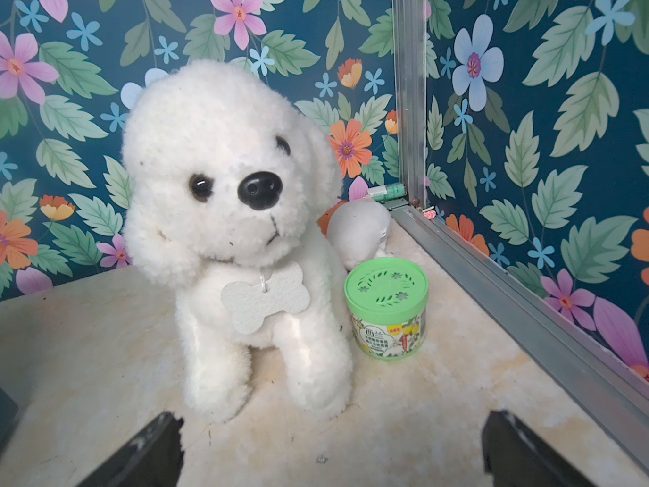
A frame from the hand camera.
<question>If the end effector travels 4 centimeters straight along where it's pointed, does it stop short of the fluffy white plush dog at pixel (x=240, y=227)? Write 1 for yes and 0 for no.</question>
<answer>1</answer>
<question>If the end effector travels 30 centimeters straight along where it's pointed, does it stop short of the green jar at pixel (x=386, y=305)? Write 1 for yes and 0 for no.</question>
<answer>0</answer>
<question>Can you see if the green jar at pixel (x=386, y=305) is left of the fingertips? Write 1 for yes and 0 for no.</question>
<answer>0</answer>
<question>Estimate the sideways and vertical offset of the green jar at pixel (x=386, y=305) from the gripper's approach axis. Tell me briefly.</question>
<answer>It's 0.046 meters to the right and 0.054 meters down.</answer>
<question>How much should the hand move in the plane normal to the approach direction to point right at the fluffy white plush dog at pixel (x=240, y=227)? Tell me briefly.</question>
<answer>Go 0.043 meters to the left and 0.025 meters up.</answer>
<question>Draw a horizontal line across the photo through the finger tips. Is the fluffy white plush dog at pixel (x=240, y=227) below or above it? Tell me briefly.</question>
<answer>In the photo, the fluffy white plush dog at pixel (x=240, y=227) is above the finger tips.</answer>
